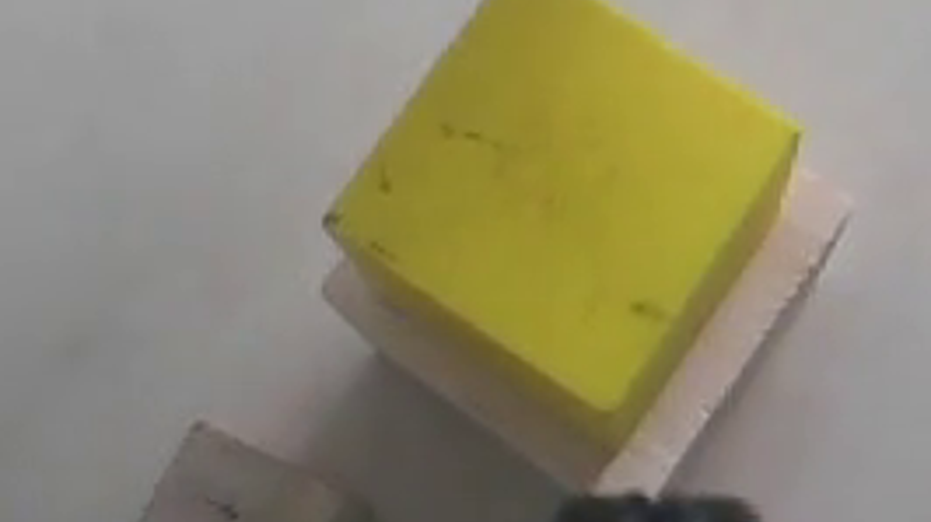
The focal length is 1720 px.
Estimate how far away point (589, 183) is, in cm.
28.9
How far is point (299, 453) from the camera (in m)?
0.416
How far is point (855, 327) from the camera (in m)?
0.425
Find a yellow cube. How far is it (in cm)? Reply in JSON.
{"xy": [568, 190], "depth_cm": 28.9}
